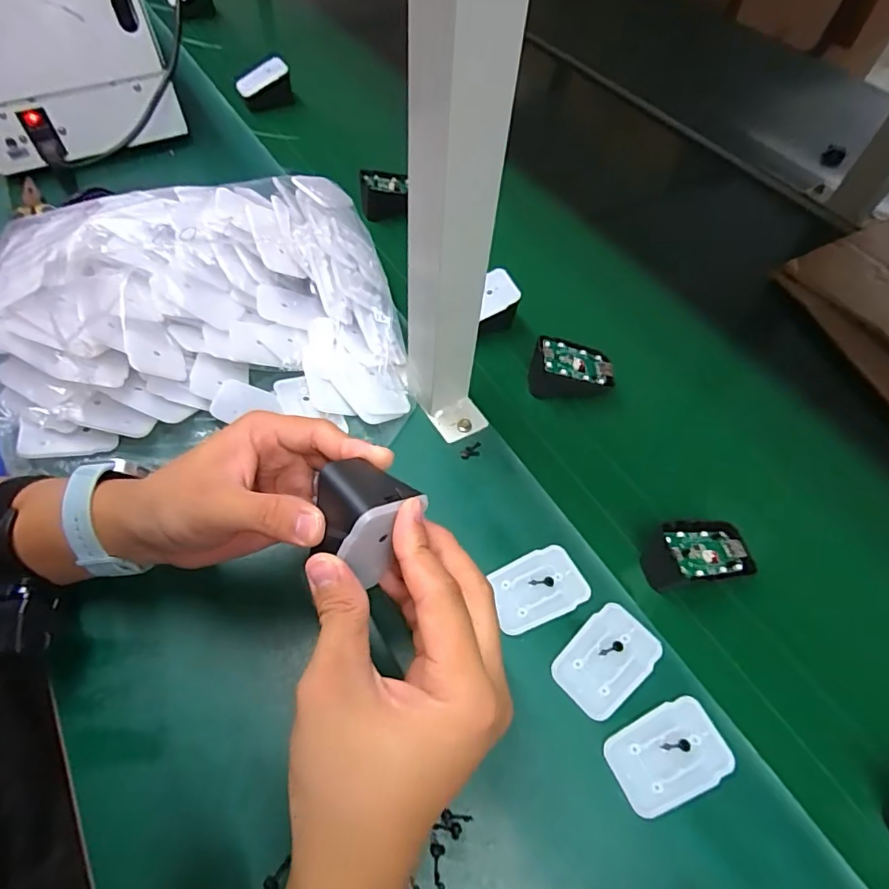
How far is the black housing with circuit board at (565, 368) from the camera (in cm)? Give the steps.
Opposite edges: (528, 369), (613, 369)
True size ≈ 7.3 cm
Size in the image = 613 - 528 = 85 px
Focal length ≈ 520 px
Depth = focal length × true size / size in the image = 520 × 7.3 / 85 = 44.7 cm
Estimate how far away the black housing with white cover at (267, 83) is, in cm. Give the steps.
Opposite edges: (236, 91), (290, 75)
True size ≈ 7.6 cm
Size in the image = √((290 - 236)² + (91 - 75)²) = 56 px
Depth = focal length × true size / size in the image = 520 × 7.6 / 56 = 70.6 cm
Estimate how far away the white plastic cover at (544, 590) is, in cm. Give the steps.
Opposite edges: (499, 626), (588, 583)
True size ≈ 6.6 cm
Size in the image = √((588 - 499)² + (626 - 583)²) = 99 px
Depth = focal length × true size / size in the image = 520 × 6.6 / 99 = 34.7 cm
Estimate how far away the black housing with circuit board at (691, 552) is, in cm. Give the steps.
Opposite edges: (640, 562), (746, 544)
True size ≈ 7.4 cm
Size in the image = √((746 - 640)² + (562 - 544)²) = 108 px
Depth = focal length × true size / size in the image = 520 × 7.4 / 108 = 35.6 cm
